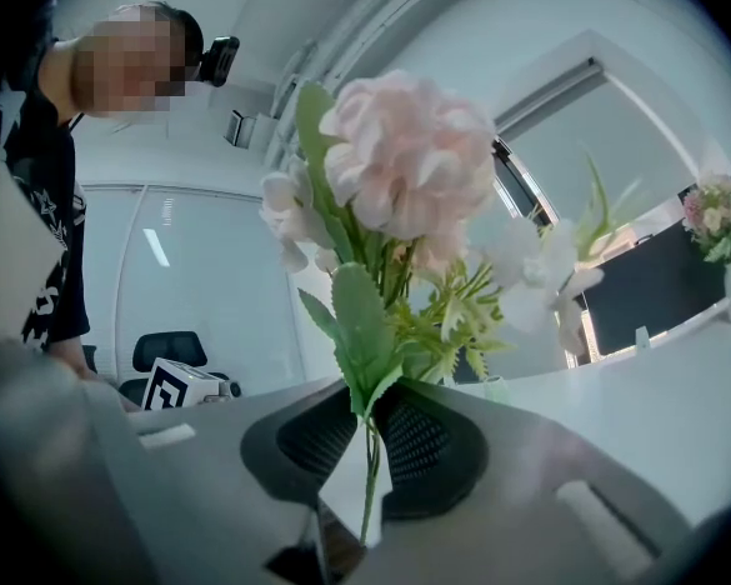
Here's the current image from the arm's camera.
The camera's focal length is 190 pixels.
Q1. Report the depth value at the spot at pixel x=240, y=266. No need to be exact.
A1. The spot at pixel x=240, y=266 sits about 115 cm away.

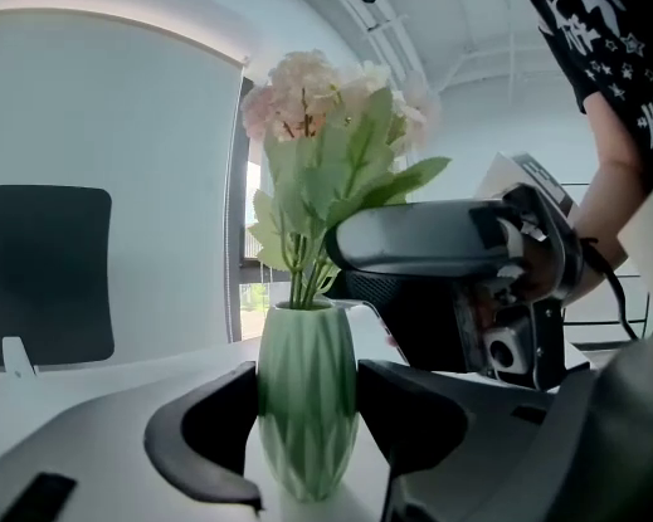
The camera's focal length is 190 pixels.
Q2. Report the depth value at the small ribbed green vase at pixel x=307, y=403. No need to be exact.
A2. The small ribbed green vase at pixel x=307, y=403 sits about 6 cm away.

